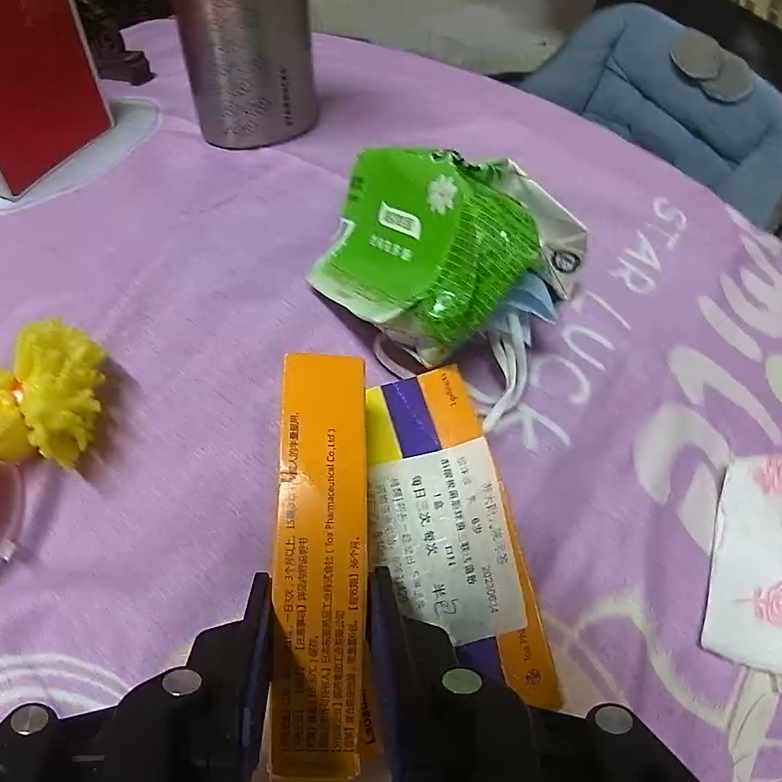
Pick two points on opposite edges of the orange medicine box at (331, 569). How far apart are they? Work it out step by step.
True size ≈ 2.1 cm
Endpoints: (273, 568), (367, 571)
Apparent size = sqrt((367 - 273)^2 + (571 - 568)^2) = 94 px
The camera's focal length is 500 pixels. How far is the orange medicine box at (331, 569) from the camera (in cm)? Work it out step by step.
Depth = focal length * true size / apparent size = 500 * 2.1 / 94 = 11.2 cm
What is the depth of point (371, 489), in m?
0.138
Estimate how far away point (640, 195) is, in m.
0.206
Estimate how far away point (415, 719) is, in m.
0.073
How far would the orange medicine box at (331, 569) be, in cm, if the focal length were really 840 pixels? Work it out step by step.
Depth = focal length * true size / apparent size = 840 * 2.1 / 94 = 18.8 cm
